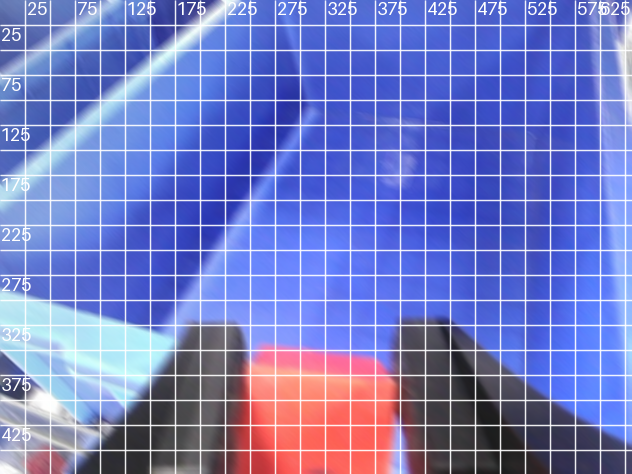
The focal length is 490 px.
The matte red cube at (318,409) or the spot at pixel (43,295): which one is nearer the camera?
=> the matte red cube at (318,409)
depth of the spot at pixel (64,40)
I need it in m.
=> 0.459 m
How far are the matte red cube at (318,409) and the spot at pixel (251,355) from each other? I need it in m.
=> 0.306 m
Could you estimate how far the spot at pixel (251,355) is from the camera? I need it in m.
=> 0.394 m
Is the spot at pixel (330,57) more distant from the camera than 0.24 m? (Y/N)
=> Y
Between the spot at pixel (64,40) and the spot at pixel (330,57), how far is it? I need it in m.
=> 0.284 m
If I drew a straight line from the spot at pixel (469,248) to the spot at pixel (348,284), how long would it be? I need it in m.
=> 0.120 m
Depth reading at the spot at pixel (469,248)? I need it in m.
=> 0.454 m
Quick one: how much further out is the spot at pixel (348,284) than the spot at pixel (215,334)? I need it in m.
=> 0.329 m
